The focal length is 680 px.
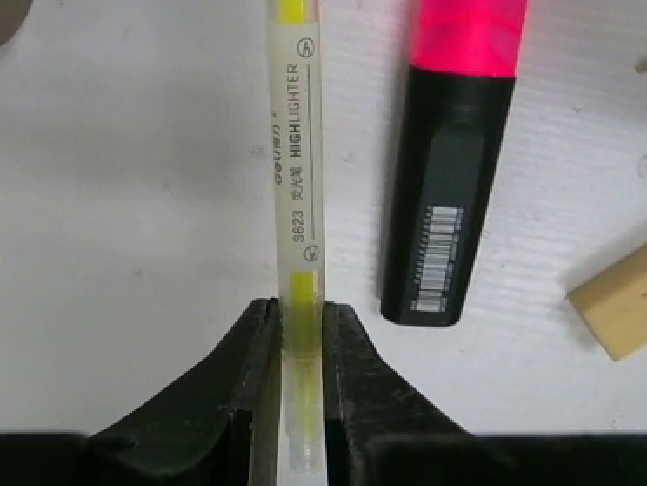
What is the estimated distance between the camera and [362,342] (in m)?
0.12

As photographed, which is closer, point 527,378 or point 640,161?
point 640,161

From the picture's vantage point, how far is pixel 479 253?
0.653ft

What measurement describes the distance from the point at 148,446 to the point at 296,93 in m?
0.08

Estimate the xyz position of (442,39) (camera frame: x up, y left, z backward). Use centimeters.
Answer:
(4.9, -2.9, -16.3)

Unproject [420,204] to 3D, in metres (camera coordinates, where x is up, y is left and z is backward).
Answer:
(0.010, -0.025, -0.179)

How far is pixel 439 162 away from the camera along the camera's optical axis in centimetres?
17.4

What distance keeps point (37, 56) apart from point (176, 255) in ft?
0.21

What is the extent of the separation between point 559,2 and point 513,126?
0.03 m

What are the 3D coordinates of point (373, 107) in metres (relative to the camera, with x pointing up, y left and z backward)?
(0.036, -0.013, -0.183)

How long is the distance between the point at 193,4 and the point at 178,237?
0.210ft

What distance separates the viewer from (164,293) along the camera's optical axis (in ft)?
0.66

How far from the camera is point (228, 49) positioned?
0.18 metres

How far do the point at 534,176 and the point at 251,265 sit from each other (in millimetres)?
85

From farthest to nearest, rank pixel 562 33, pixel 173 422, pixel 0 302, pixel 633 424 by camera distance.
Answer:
1. pixel 633 424
2. pixel 0 302
3. pixel 562 33
4. pixel 173 422

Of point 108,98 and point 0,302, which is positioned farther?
point 0,302

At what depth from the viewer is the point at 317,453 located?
0.561 ft

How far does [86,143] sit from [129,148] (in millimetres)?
12

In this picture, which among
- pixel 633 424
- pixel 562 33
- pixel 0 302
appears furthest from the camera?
pixel 633 424

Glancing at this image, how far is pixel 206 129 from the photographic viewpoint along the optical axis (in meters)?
0.18

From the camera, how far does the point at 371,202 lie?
0.632ft

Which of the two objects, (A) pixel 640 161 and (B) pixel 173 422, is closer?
(B) pixel 173 422

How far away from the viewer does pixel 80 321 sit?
20.5 cm
